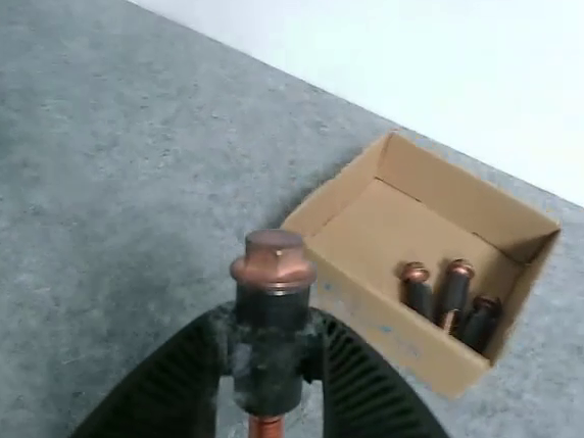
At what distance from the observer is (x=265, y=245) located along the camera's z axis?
11.6 cm

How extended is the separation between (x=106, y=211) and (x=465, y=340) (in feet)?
0.910

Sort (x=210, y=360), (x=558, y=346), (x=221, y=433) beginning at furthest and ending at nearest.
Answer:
(x=558, y=346) > (x=221, y=433) > (x=210, y=360)

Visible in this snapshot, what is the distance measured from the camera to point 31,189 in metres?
0.364

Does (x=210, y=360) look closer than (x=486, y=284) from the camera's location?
Yes

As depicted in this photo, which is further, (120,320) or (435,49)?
(435,49)

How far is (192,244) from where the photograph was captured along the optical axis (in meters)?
0.348

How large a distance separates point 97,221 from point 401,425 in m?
0.317

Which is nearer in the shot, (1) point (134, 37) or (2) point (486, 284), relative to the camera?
(2) point (486, 284)

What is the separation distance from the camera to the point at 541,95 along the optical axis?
409mm

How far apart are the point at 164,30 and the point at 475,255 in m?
0.444

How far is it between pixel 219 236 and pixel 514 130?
0.968 feet

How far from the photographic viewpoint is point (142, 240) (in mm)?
344

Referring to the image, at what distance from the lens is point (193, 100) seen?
1.559 ft

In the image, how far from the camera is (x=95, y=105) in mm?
449

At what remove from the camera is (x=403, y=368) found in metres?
0.300

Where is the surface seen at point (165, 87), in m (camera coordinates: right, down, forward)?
(-0.131, -0.137, 0.485)

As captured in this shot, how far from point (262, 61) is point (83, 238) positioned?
31.0 centimetres

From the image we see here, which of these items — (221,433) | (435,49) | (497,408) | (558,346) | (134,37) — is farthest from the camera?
(134,37)

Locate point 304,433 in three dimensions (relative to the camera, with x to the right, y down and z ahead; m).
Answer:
(0.007, 0.124, 0.265)

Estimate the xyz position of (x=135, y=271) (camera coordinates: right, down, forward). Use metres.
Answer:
(-0.110, 0.037, 0.326)

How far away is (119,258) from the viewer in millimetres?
331

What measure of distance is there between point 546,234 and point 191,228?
0.886 feet
